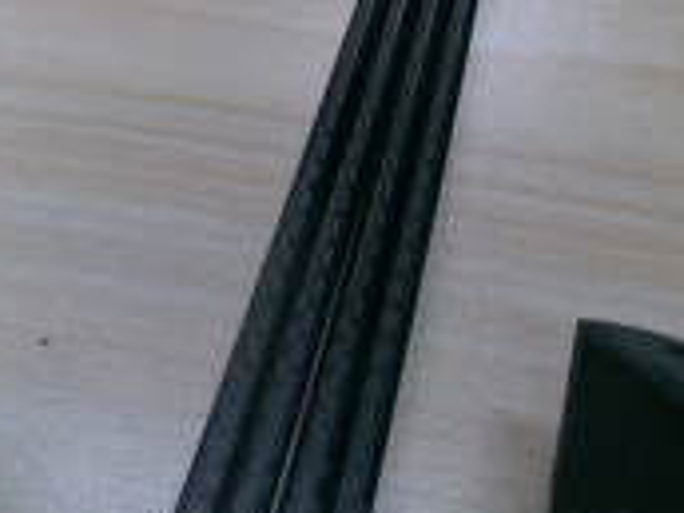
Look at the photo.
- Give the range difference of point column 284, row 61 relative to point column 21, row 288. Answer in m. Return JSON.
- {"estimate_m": 0.030}
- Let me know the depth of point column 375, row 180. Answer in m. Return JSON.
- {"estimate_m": 0.129}
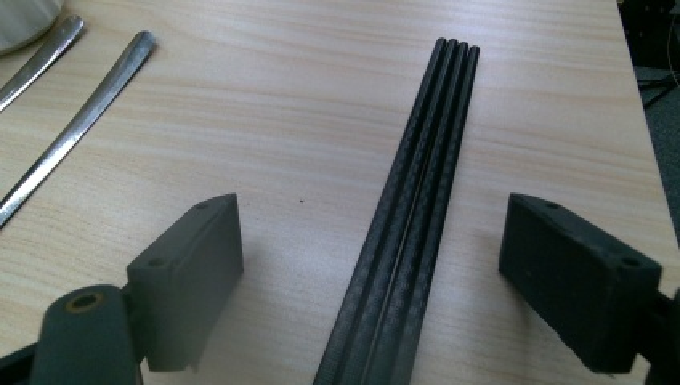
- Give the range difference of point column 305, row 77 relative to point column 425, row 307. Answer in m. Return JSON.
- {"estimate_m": 0.045}
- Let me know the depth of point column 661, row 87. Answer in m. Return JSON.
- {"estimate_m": 0.907}
